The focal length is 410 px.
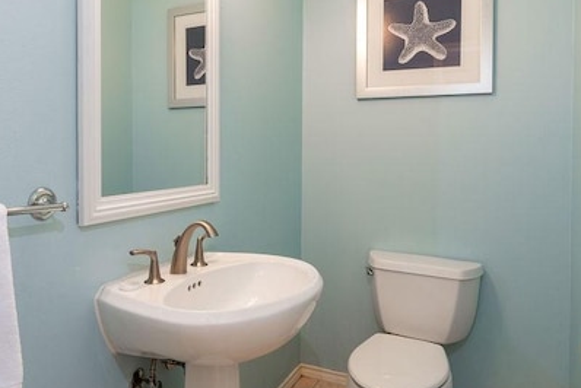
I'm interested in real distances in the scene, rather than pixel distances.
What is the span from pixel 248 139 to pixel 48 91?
90cm

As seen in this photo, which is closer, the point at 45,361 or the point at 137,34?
the point at 45,361

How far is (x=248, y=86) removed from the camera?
1.69 m

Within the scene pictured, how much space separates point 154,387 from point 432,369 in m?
0.93

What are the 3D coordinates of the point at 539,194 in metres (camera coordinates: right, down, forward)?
(1.04, -0.01, 1.80)

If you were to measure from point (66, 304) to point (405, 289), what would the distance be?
1348 mm

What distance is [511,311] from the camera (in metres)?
1.89

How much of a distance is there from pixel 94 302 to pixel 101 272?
8 cm

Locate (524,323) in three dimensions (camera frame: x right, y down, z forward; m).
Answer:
(0.99, 0.54, 1.88)

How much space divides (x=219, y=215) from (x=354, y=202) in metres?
0.78

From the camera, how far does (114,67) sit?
1.10 metres

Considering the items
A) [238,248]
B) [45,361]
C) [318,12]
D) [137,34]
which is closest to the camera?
[45,361]

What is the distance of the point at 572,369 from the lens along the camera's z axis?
5.79ft

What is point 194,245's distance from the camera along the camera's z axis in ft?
4.69

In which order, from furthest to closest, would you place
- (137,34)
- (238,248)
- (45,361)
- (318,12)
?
(318,12) → (238,248) → (137,34) → (45,361)

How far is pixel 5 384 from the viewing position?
79cm

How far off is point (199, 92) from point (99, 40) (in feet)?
1.49

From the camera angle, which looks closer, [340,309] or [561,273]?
[561,273]

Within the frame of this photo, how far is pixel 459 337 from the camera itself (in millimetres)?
1818

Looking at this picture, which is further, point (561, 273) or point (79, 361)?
point (561, 273)

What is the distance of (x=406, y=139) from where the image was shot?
1.95 meters

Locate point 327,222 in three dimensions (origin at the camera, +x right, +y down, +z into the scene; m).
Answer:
(0.18, 0.14, 2.14)

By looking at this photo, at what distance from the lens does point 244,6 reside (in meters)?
1.62
